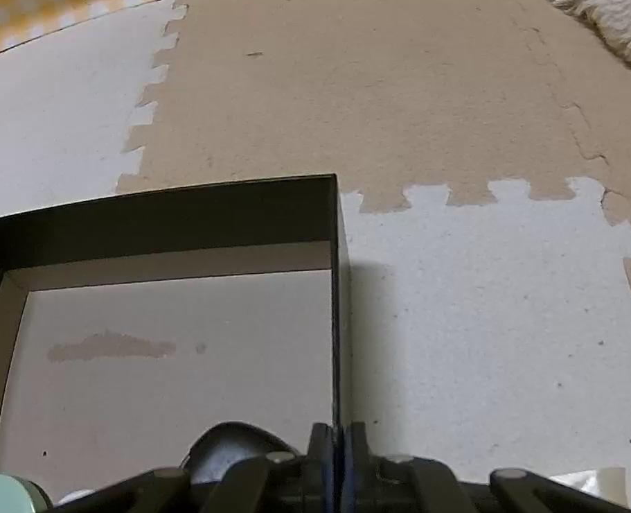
between point (238, 440) and point (404, 292) which is further from camera
point (404, 292)
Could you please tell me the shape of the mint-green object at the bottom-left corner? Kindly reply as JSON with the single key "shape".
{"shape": "round"}
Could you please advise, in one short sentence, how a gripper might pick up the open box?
Pinch one of its thin upright walls between the fingers and lift gently, keeping it level so the contents don't spill.
What's the z-distance of the mint-green round disc at (3, 507) from the camera? Give it in mm. No need to be exact.
190
From where this photo was taken, how far away is point (491, 204)? Give it in mm. No need to be exact.
265
Could you estimate how far point (598, 358) is from the camera? Give it in mm. No need to be exact.
212
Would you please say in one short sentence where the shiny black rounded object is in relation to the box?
The shiny black rounded object is inside the open box.
